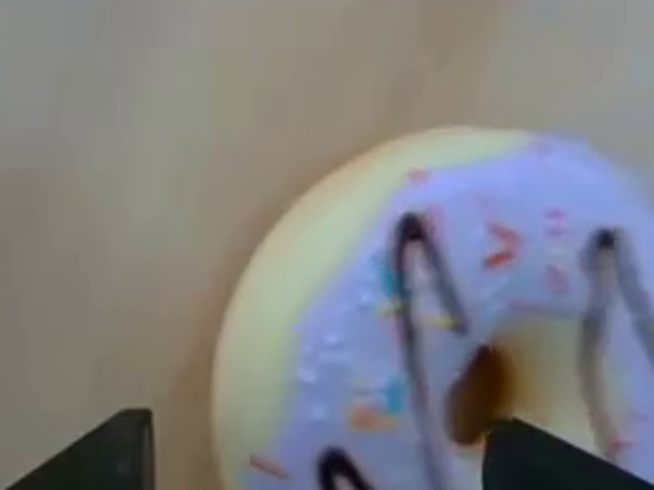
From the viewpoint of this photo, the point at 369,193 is 0.108 m away.
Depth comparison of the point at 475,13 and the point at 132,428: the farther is the point at 475,13.
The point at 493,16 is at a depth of 0.133 m.
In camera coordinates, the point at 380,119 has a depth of 0.125 m.
